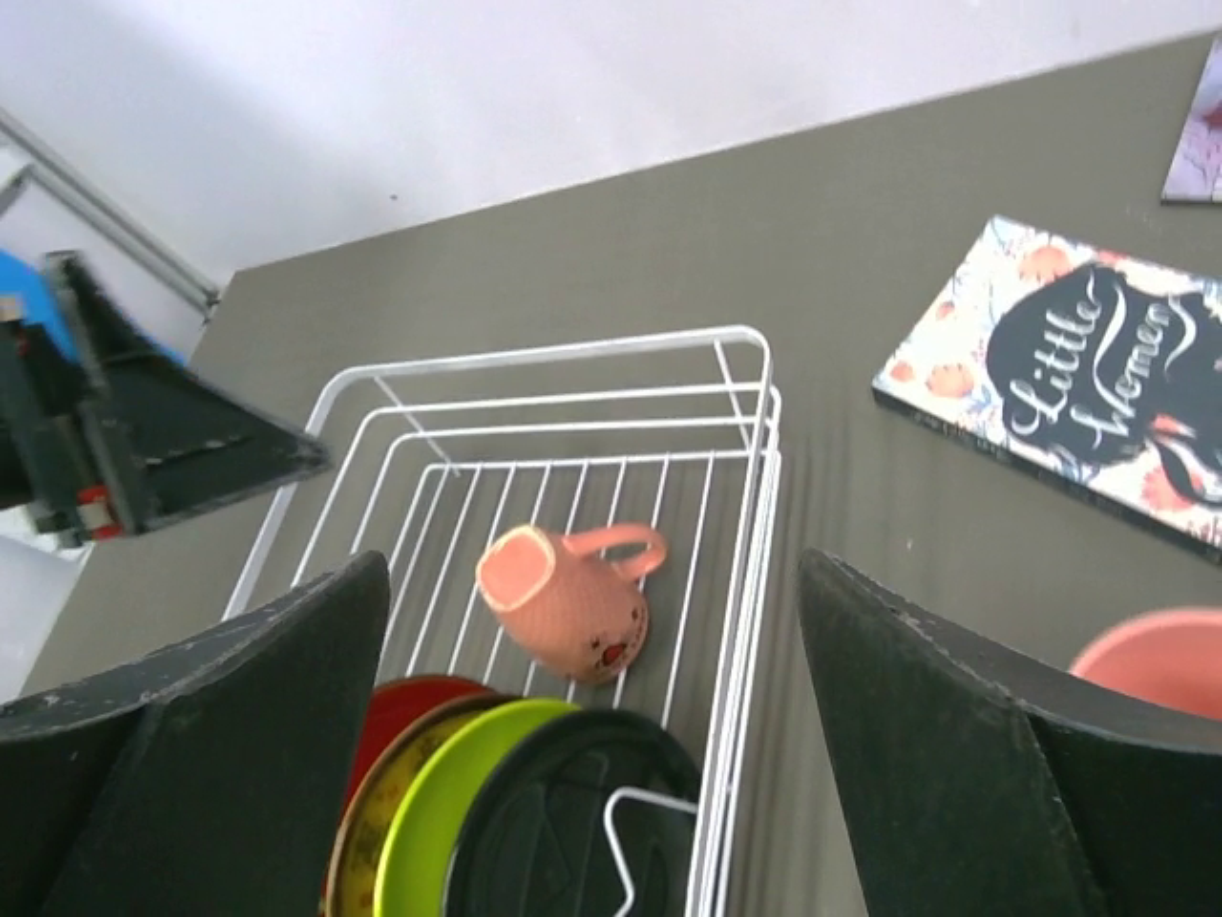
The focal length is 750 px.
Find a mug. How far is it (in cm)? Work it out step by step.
Location: (569, 606)
Endpoints: (545, 666), (578, 534)
Size in pixels = √((578 - 545)² + (666 - 534)²) = 136 px
True size ≈ 7.4 cm
Depth = focal length × true size / size in pixels = 750 × 7.4 / 136 = 40.8 cm
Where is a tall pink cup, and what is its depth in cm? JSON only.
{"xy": [1159, 658], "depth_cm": 26.3}
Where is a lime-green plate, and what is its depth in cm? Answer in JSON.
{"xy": [409, 889], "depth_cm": 29.3}
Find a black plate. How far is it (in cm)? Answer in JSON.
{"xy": [531, 851], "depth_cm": 30.0}
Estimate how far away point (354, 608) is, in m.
0.13
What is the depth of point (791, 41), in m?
0.56
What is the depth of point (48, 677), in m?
0.66
